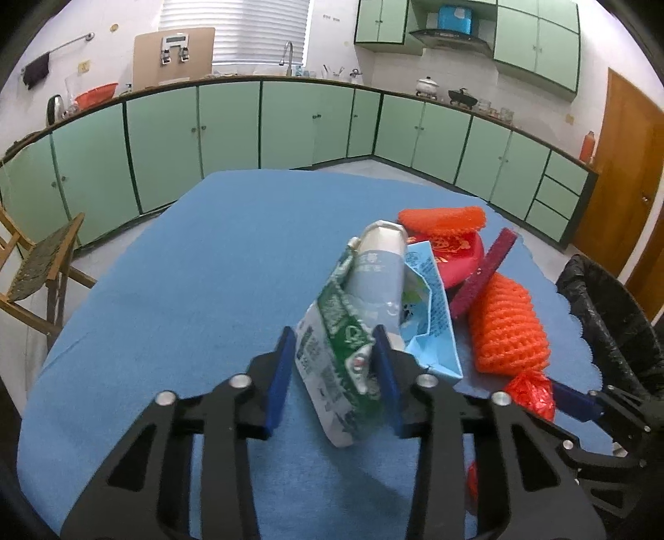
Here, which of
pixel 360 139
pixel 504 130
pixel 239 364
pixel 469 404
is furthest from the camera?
pixel 360 139

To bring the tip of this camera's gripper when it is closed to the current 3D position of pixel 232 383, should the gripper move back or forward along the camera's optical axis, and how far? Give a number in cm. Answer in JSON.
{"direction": "back", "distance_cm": 5.7}

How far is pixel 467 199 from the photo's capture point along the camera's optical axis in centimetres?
44.2

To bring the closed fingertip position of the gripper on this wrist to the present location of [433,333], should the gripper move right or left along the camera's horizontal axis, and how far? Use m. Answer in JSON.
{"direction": "right", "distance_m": 0.060}

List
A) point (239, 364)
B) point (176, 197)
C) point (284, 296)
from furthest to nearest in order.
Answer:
point (176, 197), point (284, 296), point (239, 364)

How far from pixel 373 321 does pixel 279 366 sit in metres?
0.054

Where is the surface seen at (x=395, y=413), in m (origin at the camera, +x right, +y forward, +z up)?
(0.019, 0.069, -0.044)

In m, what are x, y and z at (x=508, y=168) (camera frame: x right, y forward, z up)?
(1.446, 1.622, 0.858)

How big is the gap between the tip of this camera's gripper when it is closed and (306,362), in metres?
0.024

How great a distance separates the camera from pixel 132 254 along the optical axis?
0.229 metres

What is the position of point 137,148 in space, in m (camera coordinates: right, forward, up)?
(-1.065, 0.948, 0.668)

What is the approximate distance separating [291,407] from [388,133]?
2675mm

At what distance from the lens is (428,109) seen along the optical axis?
187.4 centimetres

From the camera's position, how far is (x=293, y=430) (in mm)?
126

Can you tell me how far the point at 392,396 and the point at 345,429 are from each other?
5.2 cm

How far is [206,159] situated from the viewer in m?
1.329

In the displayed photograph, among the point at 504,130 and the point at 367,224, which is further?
the point at 504,130

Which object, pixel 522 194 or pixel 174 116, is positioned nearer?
pixel 174 116

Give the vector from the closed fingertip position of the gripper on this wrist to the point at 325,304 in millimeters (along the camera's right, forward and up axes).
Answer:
(-5, 2, 18)

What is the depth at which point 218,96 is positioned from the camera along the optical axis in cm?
112.8

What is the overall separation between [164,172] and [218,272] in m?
1.413

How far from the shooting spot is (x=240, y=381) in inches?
2.96

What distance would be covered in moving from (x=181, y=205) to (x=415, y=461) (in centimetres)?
40.2

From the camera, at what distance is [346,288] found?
0.137 meters

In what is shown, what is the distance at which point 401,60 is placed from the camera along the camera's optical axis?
2.169 metres

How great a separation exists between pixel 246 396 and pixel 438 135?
246.5cm

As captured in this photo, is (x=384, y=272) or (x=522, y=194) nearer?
(x=384, y=272)
